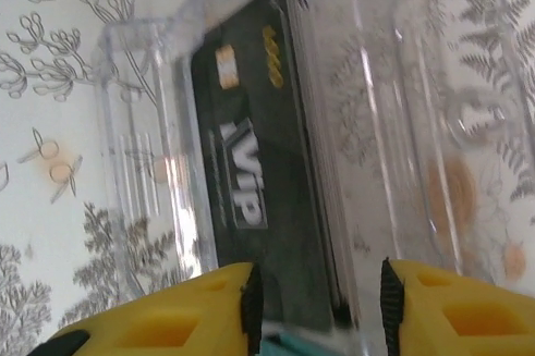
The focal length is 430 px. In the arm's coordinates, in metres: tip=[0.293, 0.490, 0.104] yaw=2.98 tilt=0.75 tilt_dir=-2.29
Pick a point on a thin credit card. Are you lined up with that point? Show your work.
Thin credit card: pixel (255, 149)
Where the gripper would land if lowered vertically: (301, 273)
Gap right in the picture ≈ -0.008 m
Gap up in the picture ≈ 0.031 m
Picture right, in the arm's axes = (cos(yaw), sin(yaw)) = (cos(2.98), sin(2.98)) = (-0.987, 0.161)
Picture up, in the arm's axes = (-sin(yaw), cos(yaw)) = (-0.161, -0.987)
Move = gap right · picture right + gap up · picture up = -0.008 · (-0.987, 0.161) + 0.031 · (-0.161, -0.987) = (0.003, -0.032) m
New position = tip + move = (0.293, 0.490) + (0.003, -0.032) = (0.296, 0.458) m
Length of the move = √(0.003² + (-0.032)²) = 0.032 m
Lined up (within 0.02 m)? 0.032 ≥ 0.02, so no
